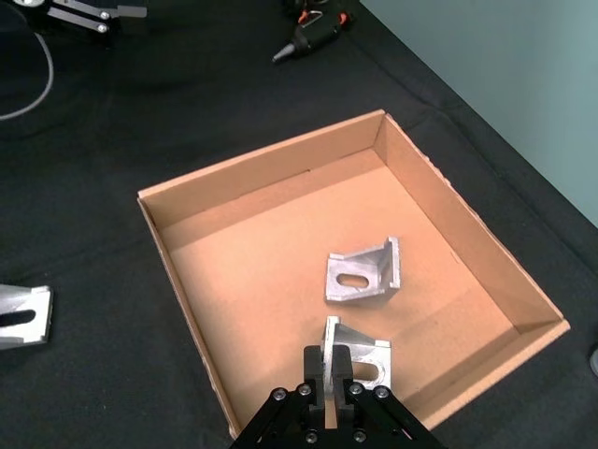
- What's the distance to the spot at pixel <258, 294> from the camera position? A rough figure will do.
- approx. 0.25 metres
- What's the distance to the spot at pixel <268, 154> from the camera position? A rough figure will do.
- approx. 0.27 metres
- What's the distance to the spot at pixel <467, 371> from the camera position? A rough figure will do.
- approx. 0.24 metres
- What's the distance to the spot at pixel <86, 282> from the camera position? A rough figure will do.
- approx. 0.25 metres
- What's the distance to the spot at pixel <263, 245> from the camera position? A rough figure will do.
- approx. 0.27 metres
